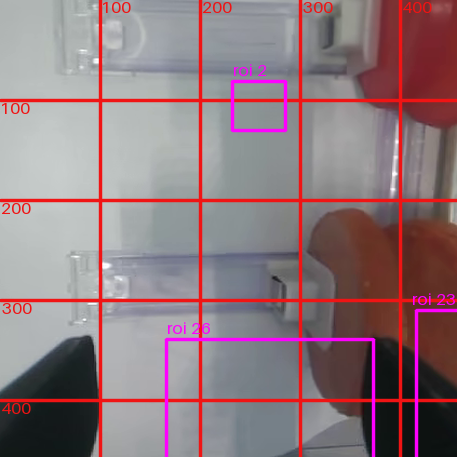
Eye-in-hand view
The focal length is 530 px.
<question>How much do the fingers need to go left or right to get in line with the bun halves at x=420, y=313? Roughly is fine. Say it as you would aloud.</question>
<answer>right: nine centimetres</answer>
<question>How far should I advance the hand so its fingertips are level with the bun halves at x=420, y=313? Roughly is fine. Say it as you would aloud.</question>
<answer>eleven centimetres</answer>
